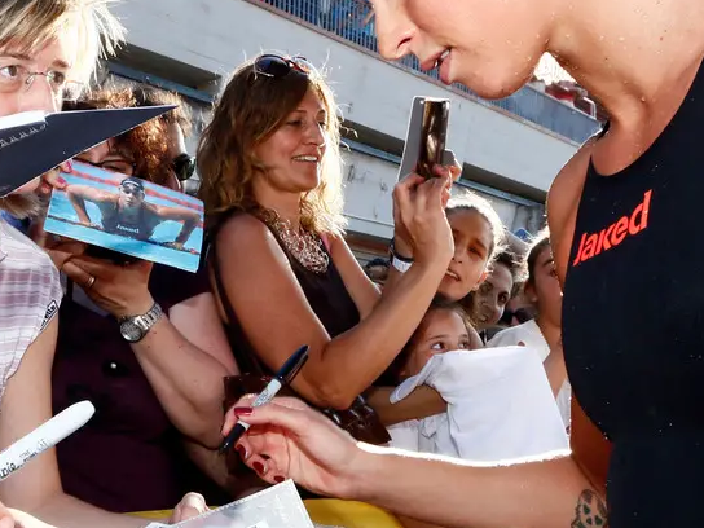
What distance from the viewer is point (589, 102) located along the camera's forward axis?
5.47ft

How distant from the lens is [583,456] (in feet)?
5.77

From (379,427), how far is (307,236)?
66 cm

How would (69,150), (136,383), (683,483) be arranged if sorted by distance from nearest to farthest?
1. (683,483)
2. (69,150)
3. (136,383)

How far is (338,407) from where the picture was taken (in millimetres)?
3074

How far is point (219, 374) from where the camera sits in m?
2.71

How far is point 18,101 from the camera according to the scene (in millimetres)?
2185

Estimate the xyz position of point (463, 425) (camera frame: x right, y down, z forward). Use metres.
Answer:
(0.34, 0.52, 3.40)

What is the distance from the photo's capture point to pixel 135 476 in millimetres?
2511

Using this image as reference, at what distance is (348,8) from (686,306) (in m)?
16.7

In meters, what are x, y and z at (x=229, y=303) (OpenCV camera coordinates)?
(-0.35, 0.11, 2.93)

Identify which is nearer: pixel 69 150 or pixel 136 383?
pixel 69 150

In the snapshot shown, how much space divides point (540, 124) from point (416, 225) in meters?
18.3

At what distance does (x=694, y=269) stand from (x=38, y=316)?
1466 millimetres

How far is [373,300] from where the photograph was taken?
11.9 feet

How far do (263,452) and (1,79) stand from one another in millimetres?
971

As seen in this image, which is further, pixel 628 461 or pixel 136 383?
pixel 136 383

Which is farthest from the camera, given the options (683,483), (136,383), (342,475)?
(136,383)

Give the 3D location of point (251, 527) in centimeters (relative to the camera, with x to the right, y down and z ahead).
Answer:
(-13, 35, 134)

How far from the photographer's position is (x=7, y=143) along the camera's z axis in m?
1.32

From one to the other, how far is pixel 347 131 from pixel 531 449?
32.1ft

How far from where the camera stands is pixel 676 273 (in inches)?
45.5
